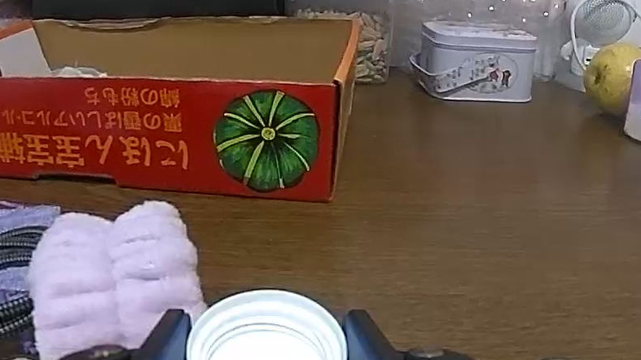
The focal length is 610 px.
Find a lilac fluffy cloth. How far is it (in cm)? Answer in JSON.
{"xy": [104, 279], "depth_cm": 18.5}
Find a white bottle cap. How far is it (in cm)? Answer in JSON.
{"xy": [267, 353], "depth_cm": 12.8}
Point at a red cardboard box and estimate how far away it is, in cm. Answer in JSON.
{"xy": [240, 107], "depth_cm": 32.6}
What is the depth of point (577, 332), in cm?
22.9
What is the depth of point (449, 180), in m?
0.371
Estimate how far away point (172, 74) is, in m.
0.565
